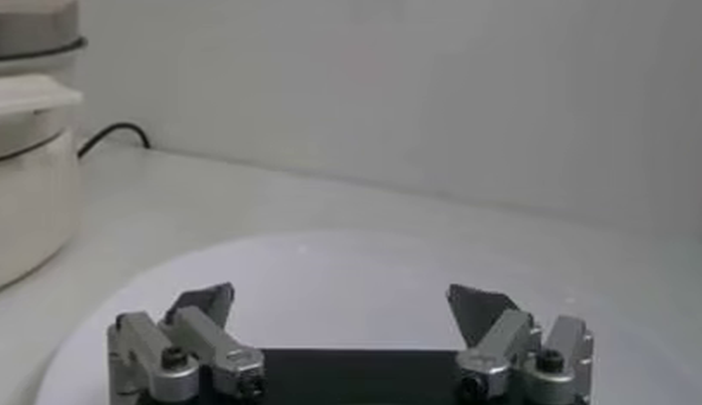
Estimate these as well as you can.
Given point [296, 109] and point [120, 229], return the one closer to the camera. It's point [120, 229].
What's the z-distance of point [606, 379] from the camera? Depth: 32.3 centimetres.
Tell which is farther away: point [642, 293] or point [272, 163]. Point [272, 163], it's more distant.
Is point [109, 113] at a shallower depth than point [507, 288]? no
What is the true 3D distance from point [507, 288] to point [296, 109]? roughly 30.3 centimetres
